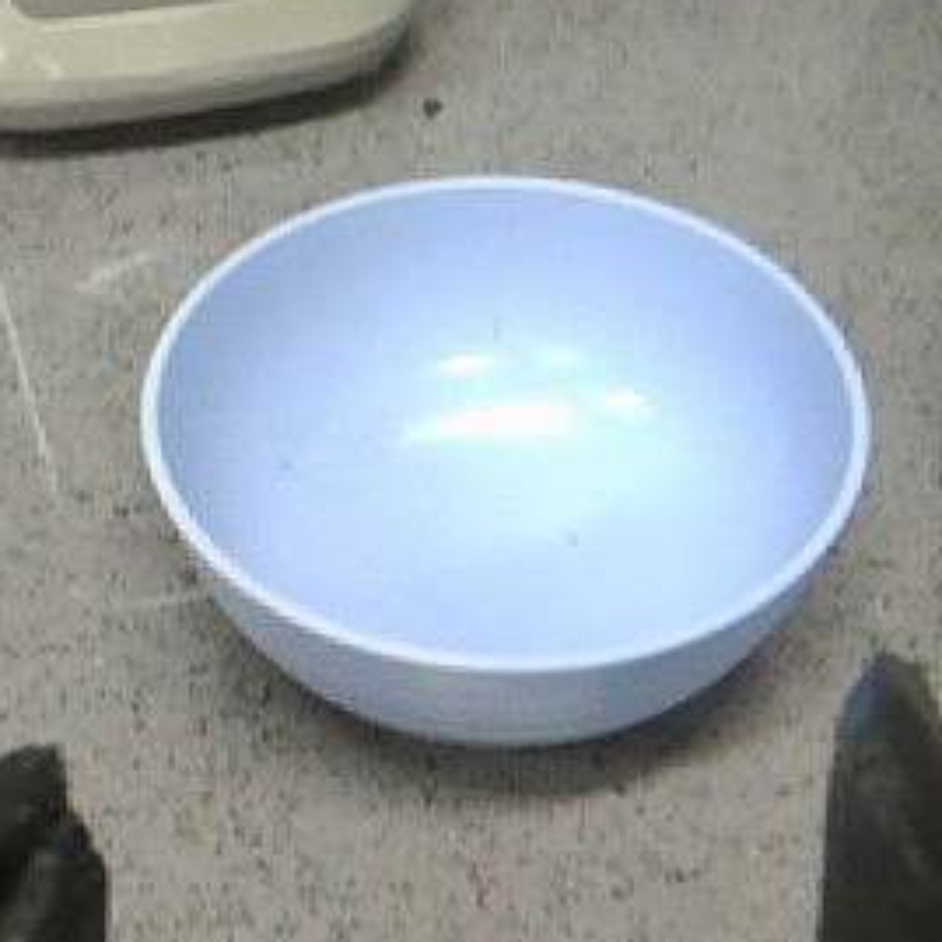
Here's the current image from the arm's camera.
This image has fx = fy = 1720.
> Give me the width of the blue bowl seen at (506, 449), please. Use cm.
about 12.7 centimeters
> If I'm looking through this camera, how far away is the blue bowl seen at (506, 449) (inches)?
about 14.6 inches
